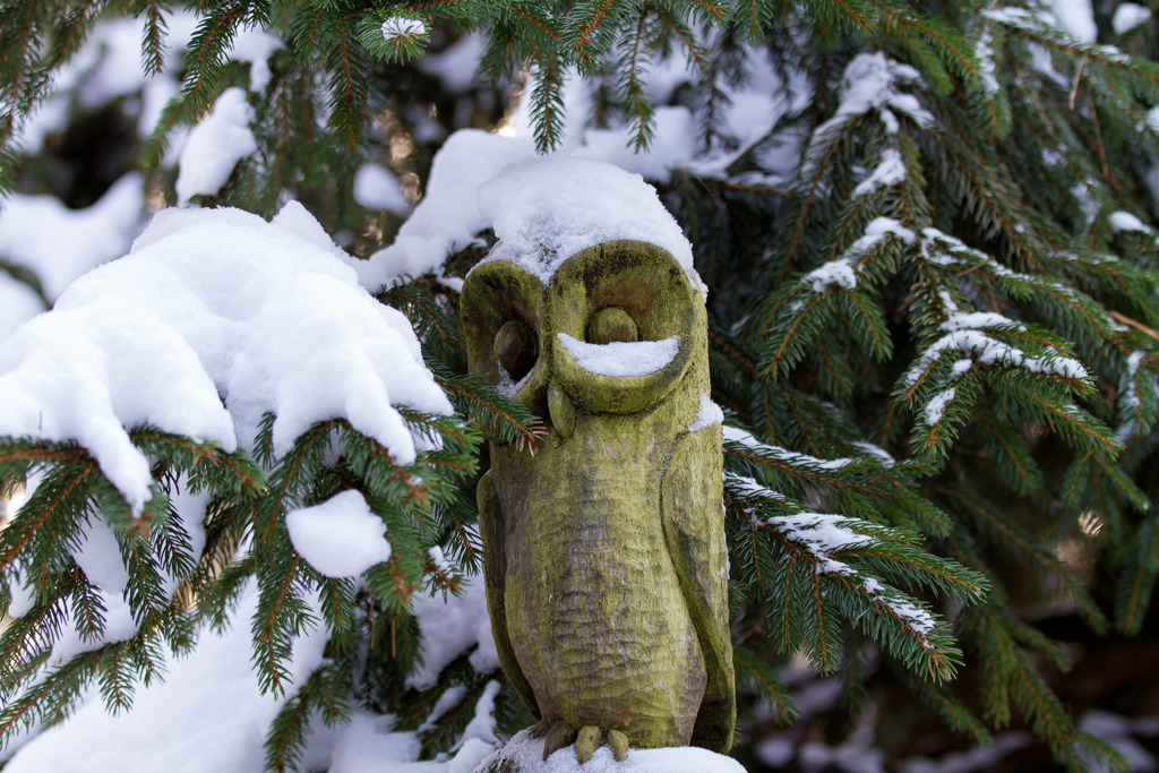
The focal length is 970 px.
[request] Is the surface at <829, 590> in front of the owl sculpture, as seen from the camera?
A: Yes B: No
[reply] B
[request] What's the depth to the surface at <326, 520>?
A: 642 mm B: 982 mm
[reply] A
[request] how far away is the surface at <25, 366> from the camera in this shot
A: 1232 mm B: 623 mm
[reply] B
[request] Give me the depth of the surface at <302, 457>.
A: 348 mm B: 673 mm C: 1301 mm
[reply] B
[request] What's the 3D distance the surface at <302, 457> to the owl sculpture @ <606, 499>?
A: 438 mm B: 224 mm
[reply] B
[request] Can you measure the surface at <829, 590> to the surface at <25, 366>?
A: 2708 mm B: 1331 mm C: 654 mm D: 5513 mm
[reply] C
